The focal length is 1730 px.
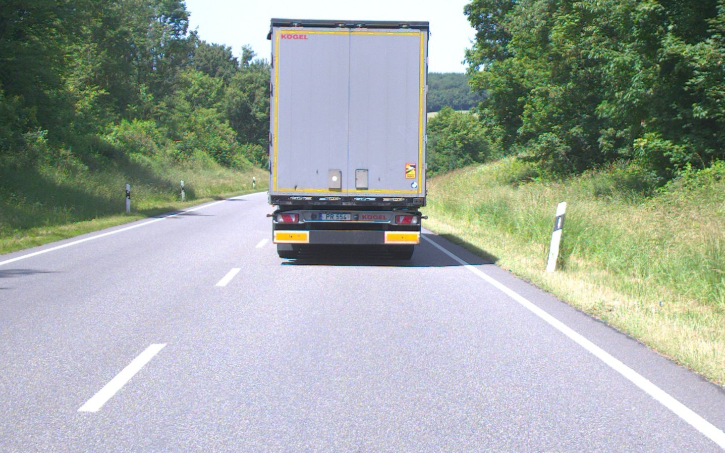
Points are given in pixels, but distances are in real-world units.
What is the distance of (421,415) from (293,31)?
1670cm

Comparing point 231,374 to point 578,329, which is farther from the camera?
point 578,329

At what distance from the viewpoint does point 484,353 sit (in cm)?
1469

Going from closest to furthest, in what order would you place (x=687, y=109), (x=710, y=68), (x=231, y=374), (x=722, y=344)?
(x=231, y=374) → (x=722, y=344) → (x=710, y=68) → (x=687, y=109)

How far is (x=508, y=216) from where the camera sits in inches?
1921

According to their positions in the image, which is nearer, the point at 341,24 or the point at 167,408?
the point at 167,408

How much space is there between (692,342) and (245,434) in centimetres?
578

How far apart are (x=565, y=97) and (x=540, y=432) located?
52251mm

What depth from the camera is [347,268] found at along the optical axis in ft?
90.3

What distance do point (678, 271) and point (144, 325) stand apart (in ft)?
32.1

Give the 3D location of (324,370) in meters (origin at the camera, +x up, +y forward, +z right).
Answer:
(-1.11, 13.47, -0.30)

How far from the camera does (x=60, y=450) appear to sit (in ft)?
31.2

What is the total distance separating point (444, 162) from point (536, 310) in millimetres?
7603

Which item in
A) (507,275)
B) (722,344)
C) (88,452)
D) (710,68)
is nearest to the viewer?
(88,452)

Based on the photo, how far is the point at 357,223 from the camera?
88.6ft

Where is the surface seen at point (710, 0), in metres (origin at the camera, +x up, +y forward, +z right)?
(4.91, 37.74, 7.62)

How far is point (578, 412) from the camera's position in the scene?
11.2 m

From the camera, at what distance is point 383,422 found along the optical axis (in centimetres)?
1077

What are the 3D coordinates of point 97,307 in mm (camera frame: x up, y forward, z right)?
(-893, 19219, -2938)

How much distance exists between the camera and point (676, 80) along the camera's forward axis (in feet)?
136

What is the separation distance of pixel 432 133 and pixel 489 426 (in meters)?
16.6

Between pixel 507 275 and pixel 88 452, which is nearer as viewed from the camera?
pixel 88 452

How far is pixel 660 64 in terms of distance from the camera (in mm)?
43182
